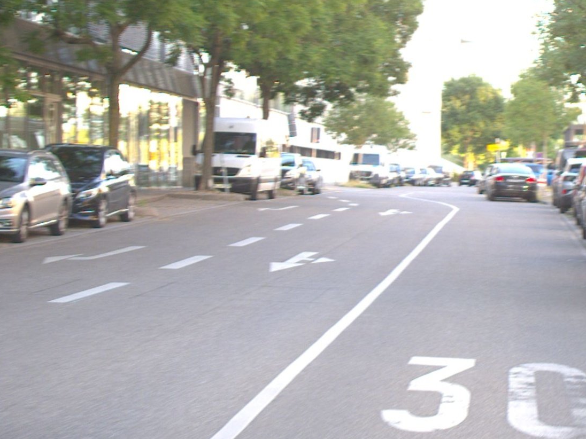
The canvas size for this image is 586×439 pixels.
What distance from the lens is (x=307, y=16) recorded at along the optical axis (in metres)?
40.8

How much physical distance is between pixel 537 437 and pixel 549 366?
13.0 feet

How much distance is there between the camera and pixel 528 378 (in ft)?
45.7

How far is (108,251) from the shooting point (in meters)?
29.8

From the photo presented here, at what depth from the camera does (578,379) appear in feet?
46.0

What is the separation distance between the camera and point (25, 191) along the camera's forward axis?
96.7 feet

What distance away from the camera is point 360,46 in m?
52.6

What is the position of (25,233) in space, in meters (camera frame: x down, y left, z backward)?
(0.22, 4.22, -29.00)

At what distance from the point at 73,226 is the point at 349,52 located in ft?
71.7

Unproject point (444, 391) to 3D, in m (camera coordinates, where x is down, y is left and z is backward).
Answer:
(1.21, -1.07, -12.93)

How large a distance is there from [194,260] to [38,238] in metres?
3.13

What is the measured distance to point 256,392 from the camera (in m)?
12.6

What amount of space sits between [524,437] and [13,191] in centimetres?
1940

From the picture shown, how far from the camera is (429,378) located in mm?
13695

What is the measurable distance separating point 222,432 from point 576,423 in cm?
233

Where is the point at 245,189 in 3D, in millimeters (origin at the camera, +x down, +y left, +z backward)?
(-883, 1429, -55196)

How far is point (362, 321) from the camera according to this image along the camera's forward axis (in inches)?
727
